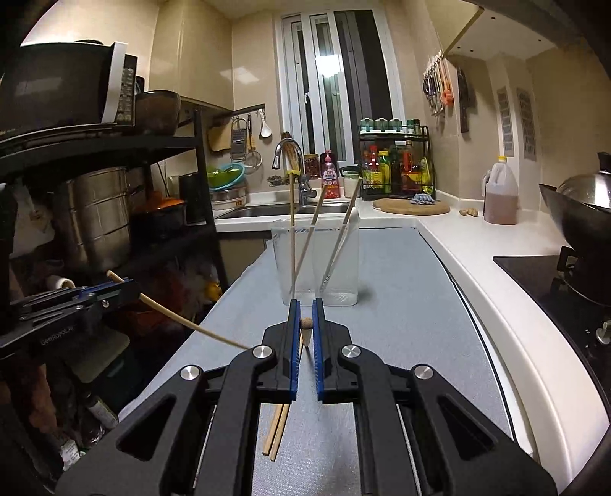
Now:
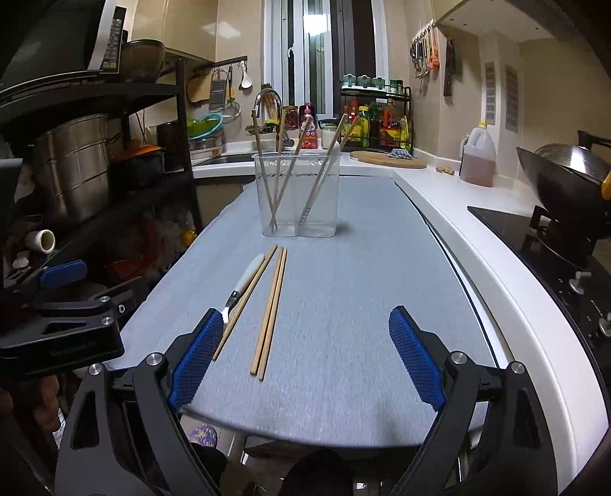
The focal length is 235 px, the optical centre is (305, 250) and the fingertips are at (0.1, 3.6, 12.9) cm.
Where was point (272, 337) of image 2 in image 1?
[287, 418]
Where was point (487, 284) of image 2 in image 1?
[512, 355]
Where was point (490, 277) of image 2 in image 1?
[515, 347]
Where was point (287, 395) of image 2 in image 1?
[296, 475]
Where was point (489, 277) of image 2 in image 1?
[514, 347]
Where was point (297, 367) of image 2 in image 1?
[309, 449]
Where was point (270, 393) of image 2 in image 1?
[280, 473]
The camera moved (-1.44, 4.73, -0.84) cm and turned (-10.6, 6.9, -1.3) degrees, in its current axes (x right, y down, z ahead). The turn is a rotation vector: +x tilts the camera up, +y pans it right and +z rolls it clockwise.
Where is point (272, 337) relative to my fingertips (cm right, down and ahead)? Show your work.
Same point in image 1: (287, 418)
Lens distortion: too large to triangulate
Depth by eye ≈ 24.3 cm
Right of the camera ≈ -3.6 cm
Down from the camera ≈ 9.6 cm
Offset = (right, down, depth) - fingertips = (-3.6, 9.6, 24.3) - (0.1, 3.6, 12.9) = (-3.7, 6.0, 11.4) cm
Between the fingers? no
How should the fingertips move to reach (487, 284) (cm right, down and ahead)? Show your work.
Same point in image 1: (512, 355)
Lens distortion: too large to triangulate
Depth by eye ≈ 24.0 cm
Right of the camera ≈ 24.2 cm
Down from the camera ≈ 4.6 cm
Offset = (right, down, depth) - fingertips = (24.2, 4.6, 24.0) - (0.1, 3.6, 12.9) = (24.1, 1.0, 11.1) cm
Between the fingers? no
